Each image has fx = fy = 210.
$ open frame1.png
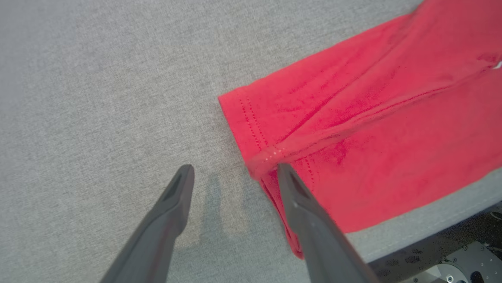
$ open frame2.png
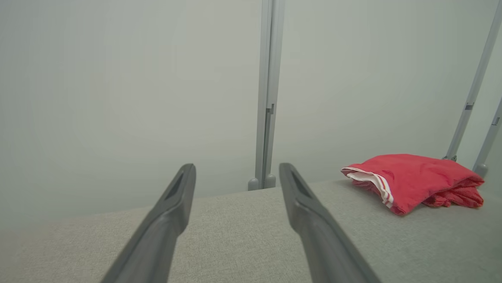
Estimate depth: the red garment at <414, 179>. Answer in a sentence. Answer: The red garment at <414, 179> appears at a camera distance of 15.6 inches.
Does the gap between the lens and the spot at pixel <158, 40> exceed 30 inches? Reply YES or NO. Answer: NO
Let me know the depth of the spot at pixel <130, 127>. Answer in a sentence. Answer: In camera coordinates, the spot at pixel <130, 127> has a depth of 22.8 inches.
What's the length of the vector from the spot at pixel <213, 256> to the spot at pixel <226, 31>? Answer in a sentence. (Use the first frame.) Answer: The real-world distance between the spot at pixel <213, 256> and the spot at pixel <226, 31> is approximately 6.6 inches.
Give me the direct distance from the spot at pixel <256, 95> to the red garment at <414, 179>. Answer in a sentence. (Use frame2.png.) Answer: The spot at pixel <256, 95> and the red garment at <414, 179> are 18.0 inches apart.
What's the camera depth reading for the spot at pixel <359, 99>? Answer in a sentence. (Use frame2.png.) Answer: Seen from the camera, the spot at pixel <359, 99> lies at a depth of 32.0 inches.
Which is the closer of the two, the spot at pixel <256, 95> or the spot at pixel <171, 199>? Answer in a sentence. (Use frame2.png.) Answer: Between the spot at pixel <256, 95> and the spot at pixel <171, 199>, the one closer to the camera is the spot at pixel <171, 199>.
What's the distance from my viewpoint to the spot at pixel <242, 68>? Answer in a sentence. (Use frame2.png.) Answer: The spot at pixel <242, 68> lies at roughly 25.3 inches from the camera.
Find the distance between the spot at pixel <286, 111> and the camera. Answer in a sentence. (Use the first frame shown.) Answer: Measured from the camera, the spot at pixel <286, 111> is 6.1 inches away.
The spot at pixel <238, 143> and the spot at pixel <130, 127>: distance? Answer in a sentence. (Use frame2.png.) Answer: Between the spot at pixel <238, 143> and the spot at pixel <130, 127>, the distance is 12.8 inches.
